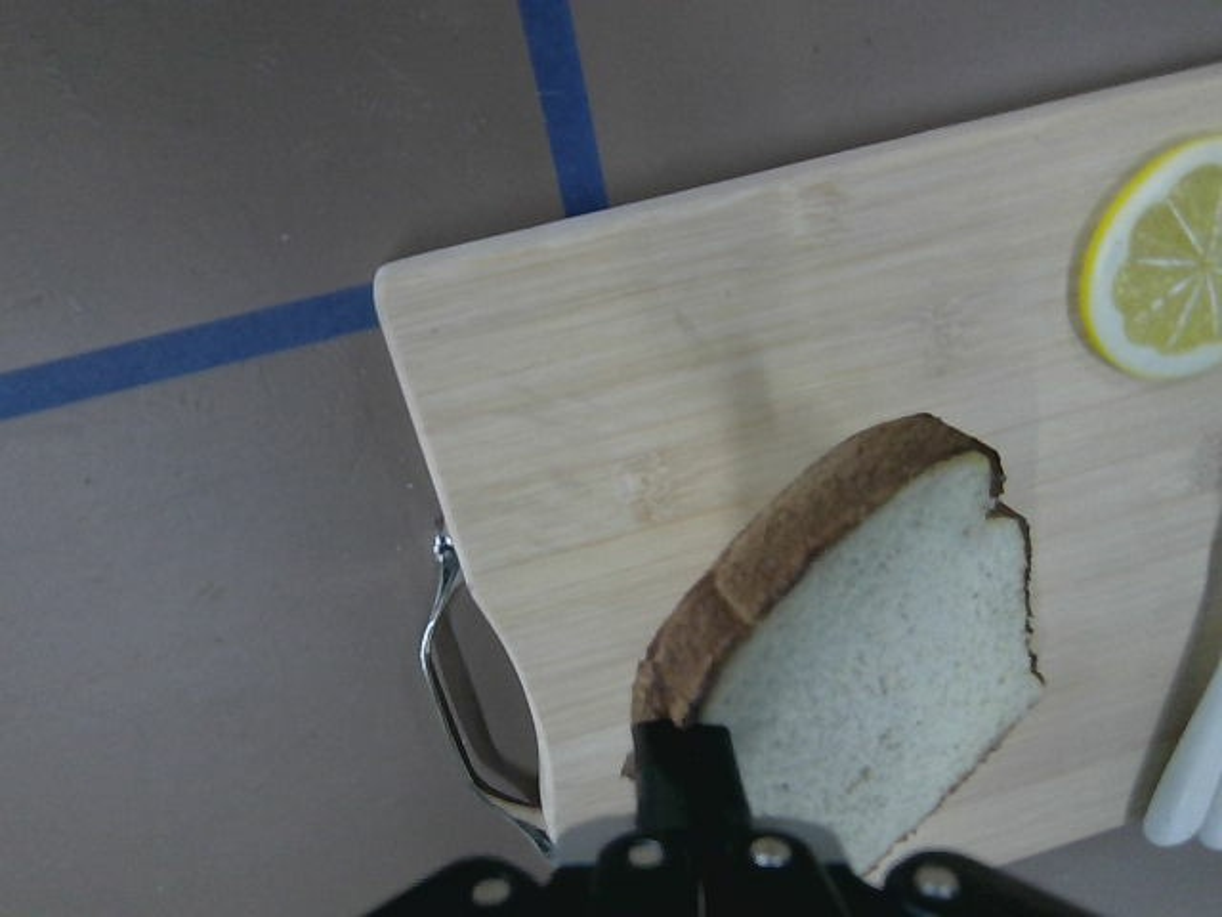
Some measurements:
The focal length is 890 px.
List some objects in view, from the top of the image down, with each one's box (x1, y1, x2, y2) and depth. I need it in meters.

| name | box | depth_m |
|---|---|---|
| blue tape strip | [519, 0, 607, 216] | 0.177 |
| wooden cutting board | [376, 67, 1222, 862] | 0.197 |
| yellow lemon slice | [1079, 136, 1222, 378] | 0.207 |
| blue tape strip | [0, 285, 378, 420] | 0.192 |

